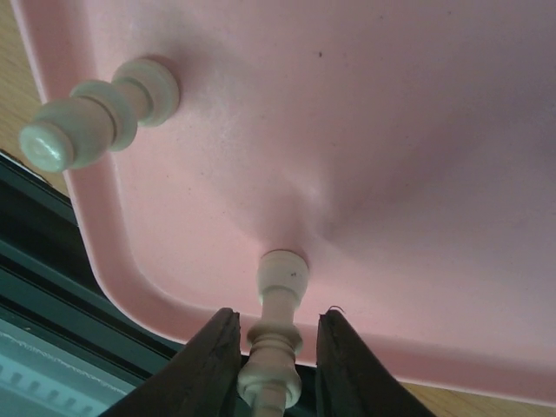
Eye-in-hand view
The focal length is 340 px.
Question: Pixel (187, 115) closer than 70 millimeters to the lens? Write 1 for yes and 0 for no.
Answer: 0

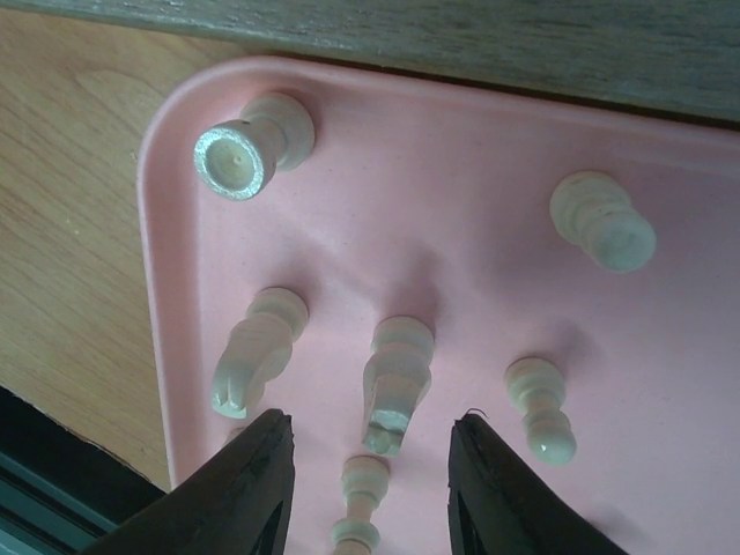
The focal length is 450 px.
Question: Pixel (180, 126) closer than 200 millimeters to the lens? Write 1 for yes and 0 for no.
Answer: 1

